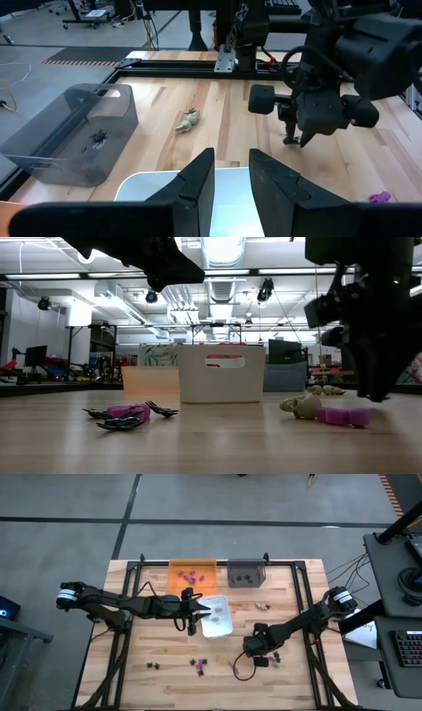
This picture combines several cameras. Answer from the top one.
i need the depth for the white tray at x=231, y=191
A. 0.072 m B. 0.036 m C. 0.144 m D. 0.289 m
D.
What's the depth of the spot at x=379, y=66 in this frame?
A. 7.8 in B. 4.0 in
A.
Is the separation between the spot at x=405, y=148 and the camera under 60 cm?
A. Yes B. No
A.
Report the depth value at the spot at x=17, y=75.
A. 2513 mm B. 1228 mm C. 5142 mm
A.
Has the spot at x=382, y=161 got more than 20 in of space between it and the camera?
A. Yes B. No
B.
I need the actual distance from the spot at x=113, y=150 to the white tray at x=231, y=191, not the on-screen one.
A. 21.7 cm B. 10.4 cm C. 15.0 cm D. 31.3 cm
A.
